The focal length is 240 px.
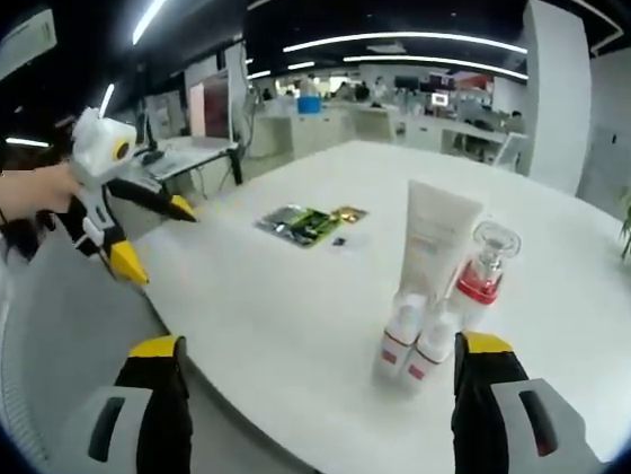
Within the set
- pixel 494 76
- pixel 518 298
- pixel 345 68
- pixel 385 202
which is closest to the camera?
pixel 518 298

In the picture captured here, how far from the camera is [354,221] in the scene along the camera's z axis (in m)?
0.495

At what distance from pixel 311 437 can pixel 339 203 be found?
490 mm

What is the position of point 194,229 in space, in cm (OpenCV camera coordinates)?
(-29.0, -1.7, 52.0)

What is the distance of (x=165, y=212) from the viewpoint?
0.901ft

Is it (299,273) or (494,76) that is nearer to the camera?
(299,273)

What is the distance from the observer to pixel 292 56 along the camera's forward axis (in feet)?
13.400

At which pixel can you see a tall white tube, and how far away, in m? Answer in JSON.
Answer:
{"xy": [437, 244], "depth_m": 0.167}

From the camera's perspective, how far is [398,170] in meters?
0.764

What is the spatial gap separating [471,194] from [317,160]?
0.579 m

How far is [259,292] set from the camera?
343mm

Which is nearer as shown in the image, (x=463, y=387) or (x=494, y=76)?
(x=463, y=387)

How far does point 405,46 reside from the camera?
3.378 metres

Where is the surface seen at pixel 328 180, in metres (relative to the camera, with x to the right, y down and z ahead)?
(0.039, -0.174, 0.713)

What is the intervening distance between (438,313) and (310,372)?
0.159 meters

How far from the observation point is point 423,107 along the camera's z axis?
3.862 metres

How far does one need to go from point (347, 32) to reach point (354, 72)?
998 millimetres

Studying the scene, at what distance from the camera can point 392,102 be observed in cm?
413.1

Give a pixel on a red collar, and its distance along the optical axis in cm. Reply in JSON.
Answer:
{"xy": [479, 288], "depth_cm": 14.7}
